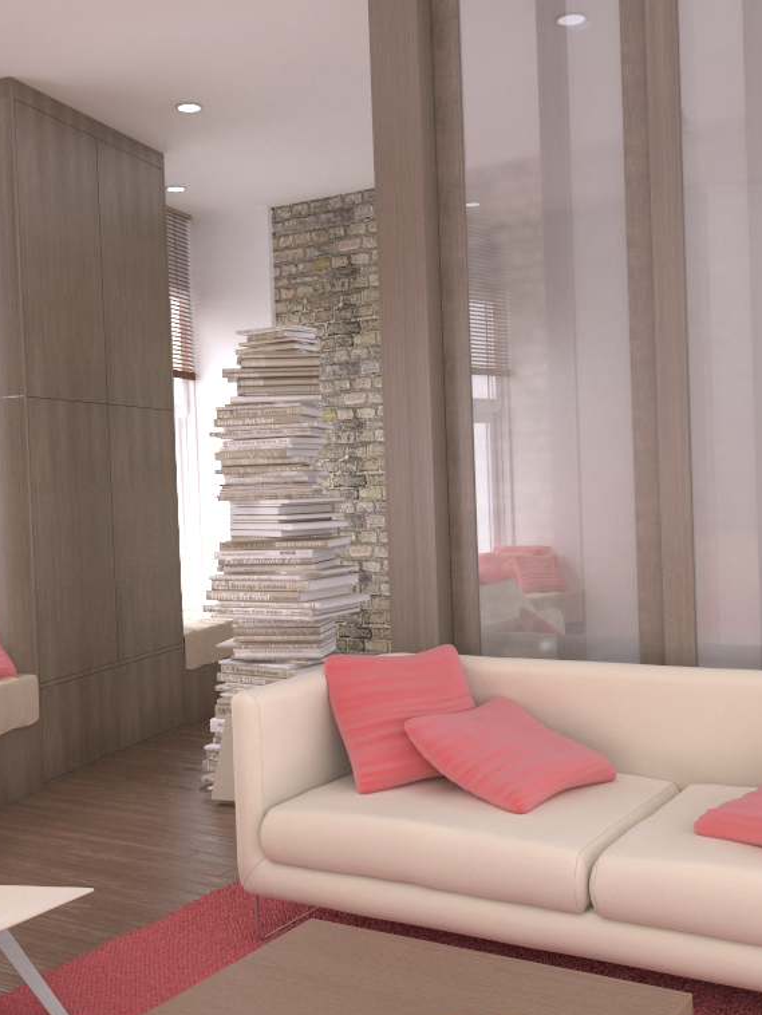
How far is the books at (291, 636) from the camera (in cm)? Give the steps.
Edge pixels: (233, 638), (337, 632)
True size: about 47.4 cm
Apparent size = sqrt((337 - 233)^2 + (638 - 632)^2) = 104 px
Focal length: about 1190 px
Distance from the camera = focal length * true size / apparent size = 1190 * 47.4 / 104 = 542.4 cm
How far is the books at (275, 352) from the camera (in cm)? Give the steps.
Edge pixels: (244, 354), (316, 352)
True size: about 33.1 cm
Apparent size = sqrt((316 - 244)^2 + (354 - 352)^2) = 72 px
Distance from the camera = focal length * true size / apparent size = 1190 * 33.1 / 72 = 547.1 cm
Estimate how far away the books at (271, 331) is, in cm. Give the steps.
Edge pixels: (235, 331), (316, 332)
True size: about 37.1 cm
Apparent size = sqrt((316 - 235)^2 + (332 - 331)^2) = 81 px
Distance from the camera = focal length * true size / apparent size = 1190 * 37.1 / 81 = 545.0 cm
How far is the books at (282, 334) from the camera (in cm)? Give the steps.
Edge pixels: (238, 332), (316, 333)
True size: about 35.8 cm
Apparent size = sqrt((316 - 238)^2 + (333 - 332)^2) = 78 px
Distance from the camera = focal length * true size / apparent size = 1190 * 35.8 / 78 = 546.2 cm
